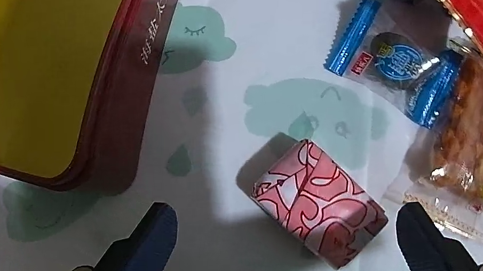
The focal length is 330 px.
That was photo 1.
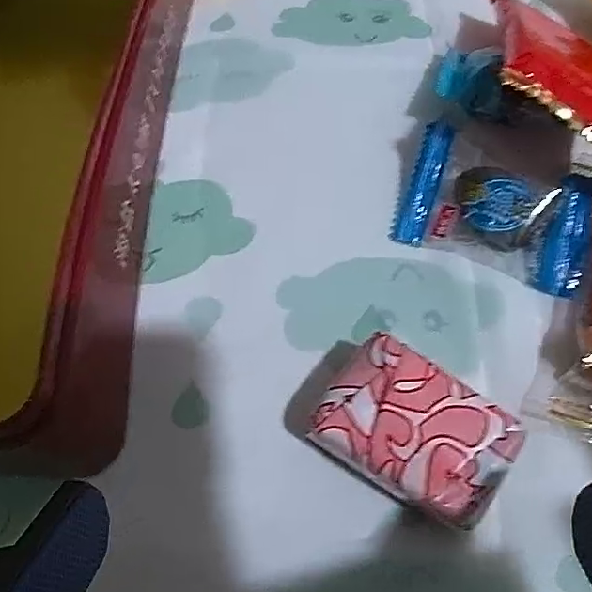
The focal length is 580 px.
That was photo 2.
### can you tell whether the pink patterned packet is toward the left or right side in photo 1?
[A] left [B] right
[B]

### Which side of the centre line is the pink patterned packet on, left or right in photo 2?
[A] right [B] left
[A]

